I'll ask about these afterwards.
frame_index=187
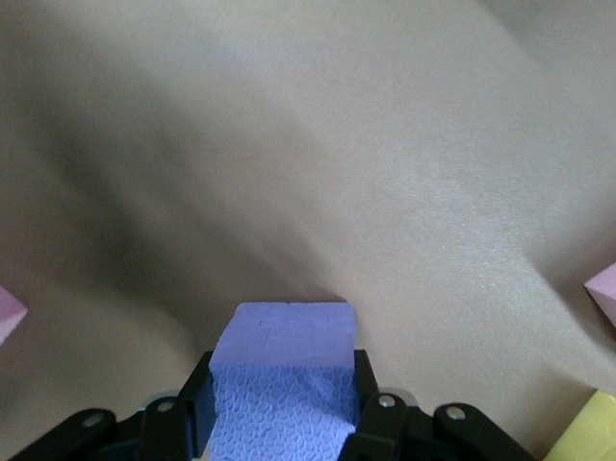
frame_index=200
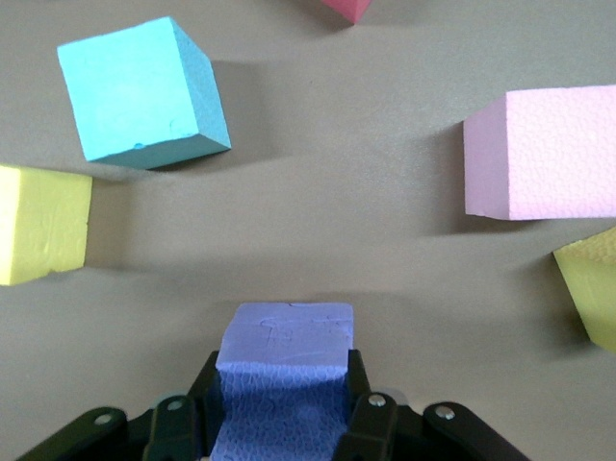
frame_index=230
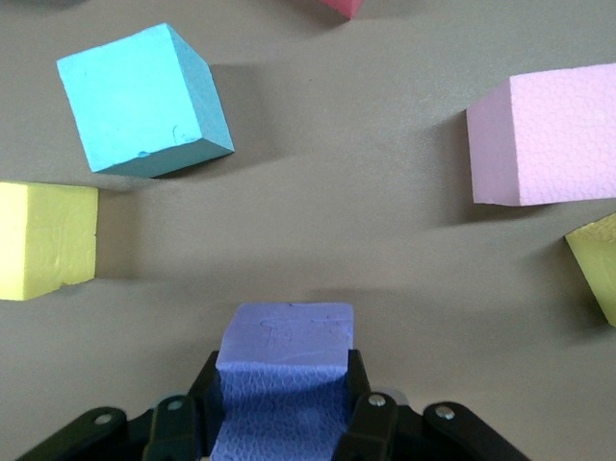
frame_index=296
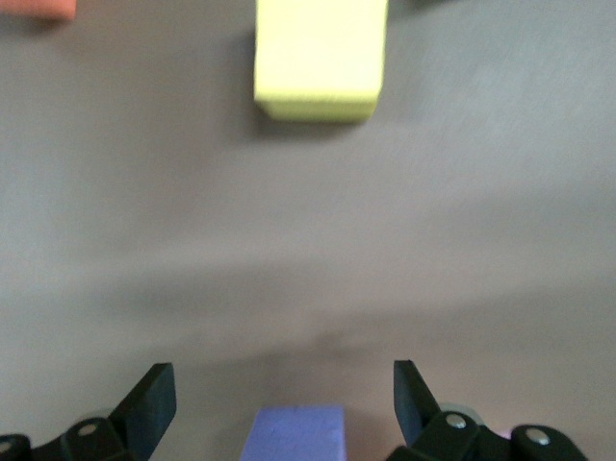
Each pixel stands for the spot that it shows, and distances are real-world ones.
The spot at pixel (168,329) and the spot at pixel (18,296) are 11.2 centimetres apart.
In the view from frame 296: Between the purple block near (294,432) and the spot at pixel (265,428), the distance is 1.9 centimetres.
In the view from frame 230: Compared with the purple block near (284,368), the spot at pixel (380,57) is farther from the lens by 9.7 centimetres.
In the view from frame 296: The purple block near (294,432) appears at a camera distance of 21.9 centimetres.
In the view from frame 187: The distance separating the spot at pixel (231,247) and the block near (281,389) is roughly 8.1 centimetres.
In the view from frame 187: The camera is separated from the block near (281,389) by 13.4 centimetres.
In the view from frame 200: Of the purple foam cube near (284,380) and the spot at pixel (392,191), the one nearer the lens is the purple foam cube near (284,380).
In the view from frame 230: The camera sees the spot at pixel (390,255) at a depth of 23.8 centimetres.
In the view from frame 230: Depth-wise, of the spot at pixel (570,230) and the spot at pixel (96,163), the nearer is the spot at pixel (96,163).
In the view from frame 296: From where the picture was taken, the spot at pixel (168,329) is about 25.4 centimetres away.
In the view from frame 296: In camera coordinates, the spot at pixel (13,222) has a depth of 25.5 centimetres.
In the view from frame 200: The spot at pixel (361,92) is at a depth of 23.3 centimetres.
